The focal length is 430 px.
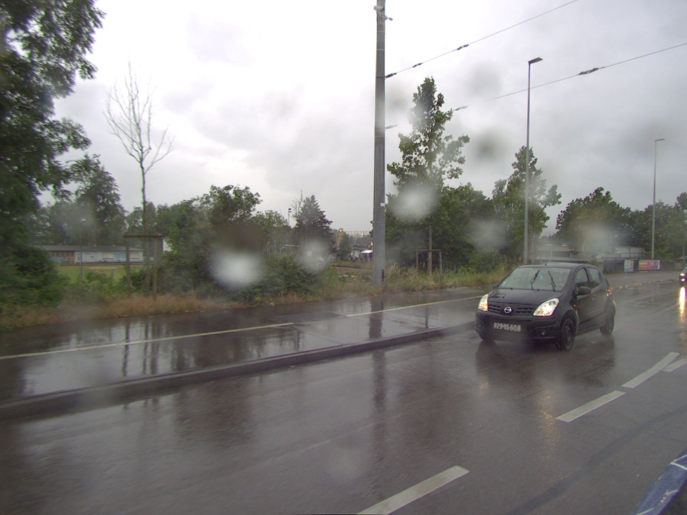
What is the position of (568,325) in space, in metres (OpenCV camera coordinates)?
(3.71, 1.07, 7.04)

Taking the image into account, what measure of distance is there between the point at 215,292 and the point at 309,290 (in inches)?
117

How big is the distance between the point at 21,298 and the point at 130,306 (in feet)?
6.16

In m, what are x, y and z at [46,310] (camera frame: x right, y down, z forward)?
(-5.70, 0.98, 8.18)

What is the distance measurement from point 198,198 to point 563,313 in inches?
350

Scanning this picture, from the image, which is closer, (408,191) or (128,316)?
(128,316)

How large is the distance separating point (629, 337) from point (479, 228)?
5907 cm

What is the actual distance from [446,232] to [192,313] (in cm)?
5344

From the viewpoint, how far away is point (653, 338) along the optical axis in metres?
8.06

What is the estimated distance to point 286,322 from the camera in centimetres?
869

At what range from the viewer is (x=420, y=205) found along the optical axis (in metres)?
18.1

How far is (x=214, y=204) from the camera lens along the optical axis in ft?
35.7

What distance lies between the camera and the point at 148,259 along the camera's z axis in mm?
9955

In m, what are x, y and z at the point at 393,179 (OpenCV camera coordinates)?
(2.25, -3.34, 18.96)

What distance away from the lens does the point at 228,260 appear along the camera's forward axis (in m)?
10.7

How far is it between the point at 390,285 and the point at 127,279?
8177 millimetres

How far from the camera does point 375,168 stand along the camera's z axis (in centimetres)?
1547

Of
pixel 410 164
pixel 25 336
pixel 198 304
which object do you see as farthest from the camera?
pixel 410 164

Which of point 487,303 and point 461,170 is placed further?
point 461,170

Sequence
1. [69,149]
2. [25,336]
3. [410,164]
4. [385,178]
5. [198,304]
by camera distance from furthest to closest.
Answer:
1. [410,164]
2. [385,178]
3. [69,149]
4. [198,304]
5. [25,336]

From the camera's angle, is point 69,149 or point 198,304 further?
point 69,149

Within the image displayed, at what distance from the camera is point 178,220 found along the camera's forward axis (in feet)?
35.8

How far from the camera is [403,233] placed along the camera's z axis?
204 feet
